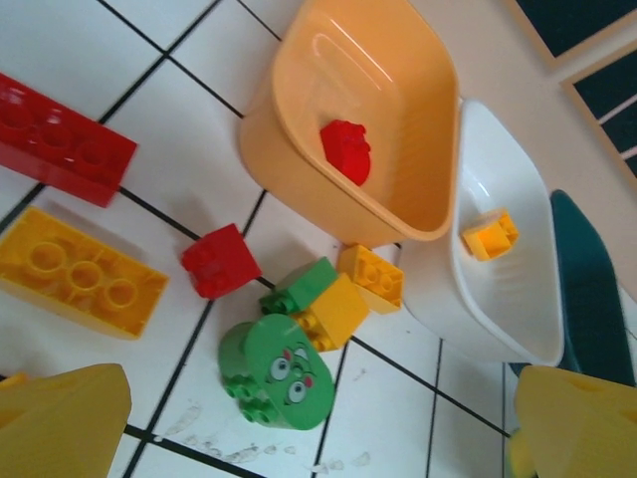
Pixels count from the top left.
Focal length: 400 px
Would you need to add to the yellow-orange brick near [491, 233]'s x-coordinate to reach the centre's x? No
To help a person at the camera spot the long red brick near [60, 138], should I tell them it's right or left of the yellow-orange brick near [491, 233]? Left
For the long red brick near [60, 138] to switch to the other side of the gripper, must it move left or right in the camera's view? Right
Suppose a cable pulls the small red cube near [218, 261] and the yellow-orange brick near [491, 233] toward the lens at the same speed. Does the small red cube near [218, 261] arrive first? Yes
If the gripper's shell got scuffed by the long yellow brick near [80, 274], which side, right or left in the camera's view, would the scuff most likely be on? Left
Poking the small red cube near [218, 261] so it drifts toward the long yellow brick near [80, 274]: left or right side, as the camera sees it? Right
